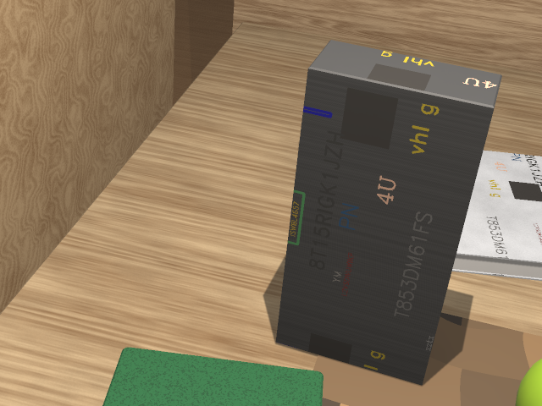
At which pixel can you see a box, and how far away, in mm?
(380, 204), 403 mm

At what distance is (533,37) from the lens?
2.734 feet

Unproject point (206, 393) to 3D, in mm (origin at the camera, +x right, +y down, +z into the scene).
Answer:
(-32, 93, 399)

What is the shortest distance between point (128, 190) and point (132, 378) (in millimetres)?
218

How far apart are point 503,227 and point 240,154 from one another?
0.698ft

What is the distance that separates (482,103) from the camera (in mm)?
361

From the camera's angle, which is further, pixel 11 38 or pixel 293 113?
pixel 293 113

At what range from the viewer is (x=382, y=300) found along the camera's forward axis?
43.2 cm

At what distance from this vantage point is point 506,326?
504 millimetres

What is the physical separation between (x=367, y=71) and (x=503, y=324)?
21.0 cm

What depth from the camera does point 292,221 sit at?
0.425m

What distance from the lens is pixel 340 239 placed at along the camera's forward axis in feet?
1.381

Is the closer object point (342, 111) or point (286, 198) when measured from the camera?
point (342, 111)

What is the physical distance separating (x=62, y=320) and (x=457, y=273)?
0.843 ft

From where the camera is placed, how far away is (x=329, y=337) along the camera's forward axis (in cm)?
45.7

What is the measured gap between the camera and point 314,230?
1.389ft

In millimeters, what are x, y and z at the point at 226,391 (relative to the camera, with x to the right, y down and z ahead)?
(-22, 93, 402)

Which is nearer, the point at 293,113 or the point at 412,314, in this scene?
the point at 412,314
